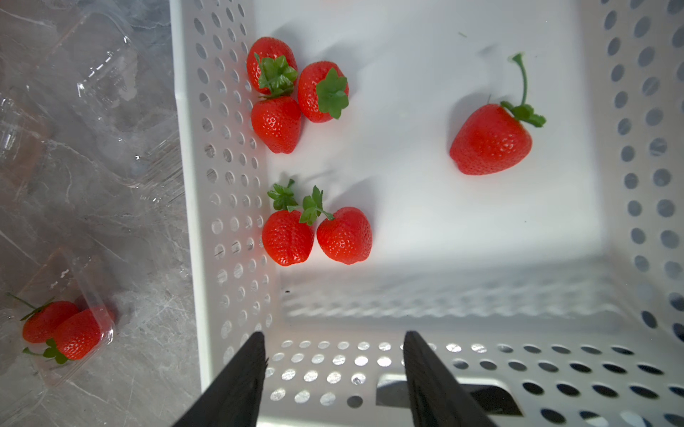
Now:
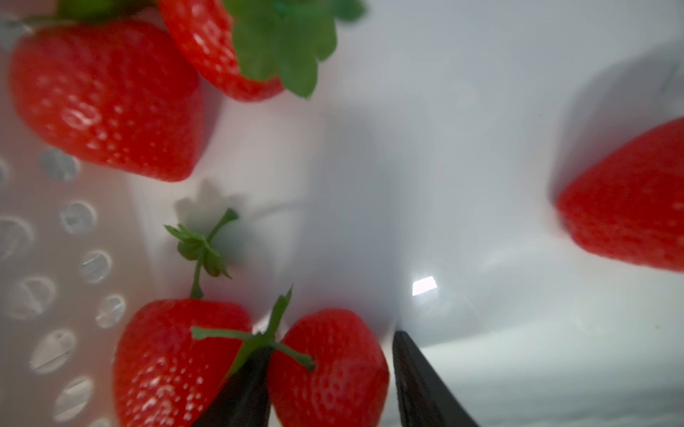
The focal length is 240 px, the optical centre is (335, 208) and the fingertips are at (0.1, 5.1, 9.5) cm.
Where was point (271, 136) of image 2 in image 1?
[324, 137]
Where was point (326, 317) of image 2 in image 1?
[342, 209]
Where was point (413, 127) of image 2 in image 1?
[382, 130]
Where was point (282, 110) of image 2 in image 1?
[329, 126]
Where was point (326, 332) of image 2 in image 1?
[340, 209]
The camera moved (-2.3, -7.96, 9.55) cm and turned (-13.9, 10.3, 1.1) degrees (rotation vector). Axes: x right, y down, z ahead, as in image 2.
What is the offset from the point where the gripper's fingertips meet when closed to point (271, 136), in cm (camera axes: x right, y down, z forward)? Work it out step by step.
Match in image 1: (324, 137)
Lens distortion: small, but non-square pixels can throw off triangulation
Depth: about 8.3 cm
Right of the camera: about -2.2 cm
Down from the camera: about -2.3 cm
Offset = (right, down, depth) - fingertips = (-2.2, -2.3, 8.3) - (0.1, 5.1, 9.5) = (-2.3, -7.4, -1.2) cm
Between the fingers? no
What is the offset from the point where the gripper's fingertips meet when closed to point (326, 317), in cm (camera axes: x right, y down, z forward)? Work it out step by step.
Match in image 1: (342, 209)
Lens distortion: small
With the camera's turn undone = (342, 209) rotated by (13.9, -10.3, -1.1) degrees = (297, 149)
Disparity in y = 149 - 317 = -168 px
Pixels from centre = 149 - 208 = -59 px
Depth = (focal length * move down - pixels from centre * move ahead) / disparity = (240 * (-7.96) - (-59) * 9.55) / (-168) = (-1910.4 - (-563.45)) / (-168) = -1346.95 / (-168) = 8.0 cm
Right of the camera: about -0.3 cm
Down from the camera: about 3.4 cm
Offset = (right, down, depth) - fingertips = (-0.3, 3.4, 8.0) - (0.1, 5.1, 9.5) = (-0.4, -1.7, -1.5) cm
Between the fingers? no
